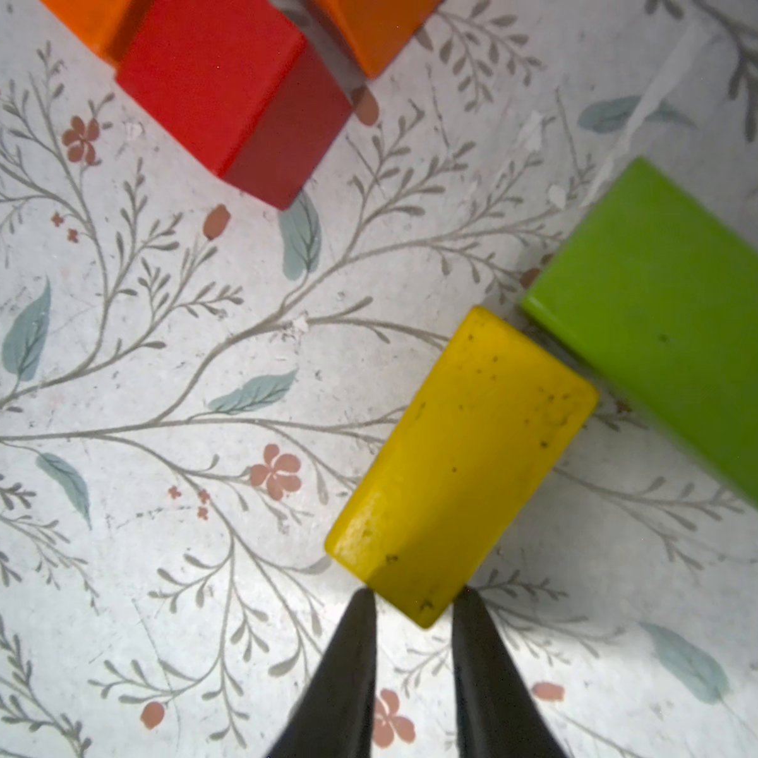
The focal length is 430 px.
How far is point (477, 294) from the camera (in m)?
0.106
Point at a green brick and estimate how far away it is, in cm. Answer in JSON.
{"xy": [705, 335], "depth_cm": 7.2}
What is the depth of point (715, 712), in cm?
10.7
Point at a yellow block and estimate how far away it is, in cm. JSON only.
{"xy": [498, 412], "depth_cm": 8.0}
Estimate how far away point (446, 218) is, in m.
0.106
